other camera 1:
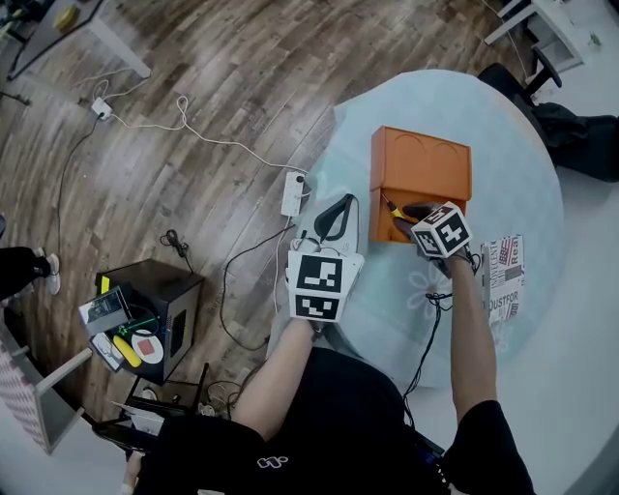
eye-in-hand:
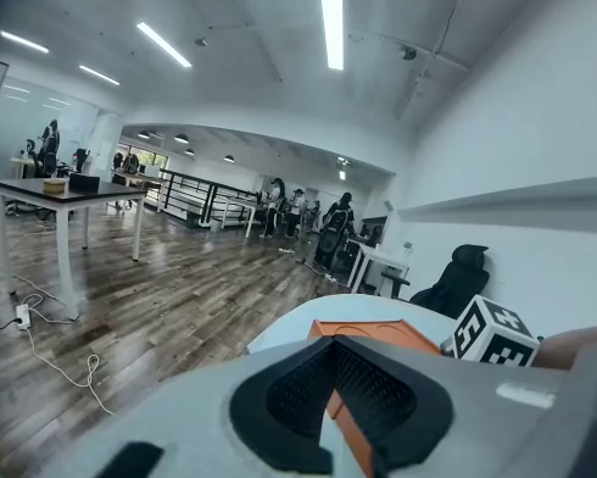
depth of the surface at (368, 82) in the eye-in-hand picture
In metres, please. 2.22m
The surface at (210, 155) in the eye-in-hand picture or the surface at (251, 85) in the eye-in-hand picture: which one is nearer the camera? The surface at (251, 85) in the eye-in-hand picture
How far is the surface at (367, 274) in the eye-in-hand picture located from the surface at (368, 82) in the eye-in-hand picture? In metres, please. 3.22m
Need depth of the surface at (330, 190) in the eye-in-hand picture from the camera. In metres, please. 4.71m
